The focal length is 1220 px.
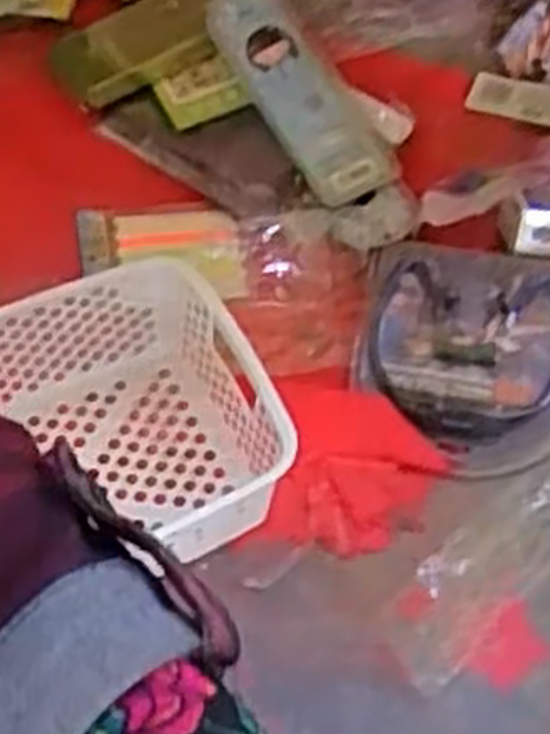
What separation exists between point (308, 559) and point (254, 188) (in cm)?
30.1

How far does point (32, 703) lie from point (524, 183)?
76.6cm

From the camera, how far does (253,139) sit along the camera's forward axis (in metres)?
0.977

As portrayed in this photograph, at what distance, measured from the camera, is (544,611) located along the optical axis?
82.2cm

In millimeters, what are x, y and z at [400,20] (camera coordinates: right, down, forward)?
(107, -298, 1068)

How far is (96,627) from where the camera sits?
259 mm

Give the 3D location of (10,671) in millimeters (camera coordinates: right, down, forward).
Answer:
(-56, 64, 253)

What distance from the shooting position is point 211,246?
926mm

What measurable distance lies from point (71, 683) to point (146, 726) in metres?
0.018

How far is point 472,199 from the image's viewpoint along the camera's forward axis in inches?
37.07

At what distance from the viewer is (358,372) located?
897 mm

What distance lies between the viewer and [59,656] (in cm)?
25.3

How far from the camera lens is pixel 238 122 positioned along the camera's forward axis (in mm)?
991

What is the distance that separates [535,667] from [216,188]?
16.97 inches

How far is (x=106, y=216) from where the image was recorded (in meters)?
0.953

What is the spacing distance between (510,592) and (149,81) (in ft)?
1.637

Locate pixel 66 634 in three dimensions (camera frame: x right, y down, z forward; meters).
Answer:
(-0.045, 0.057, 0.256)
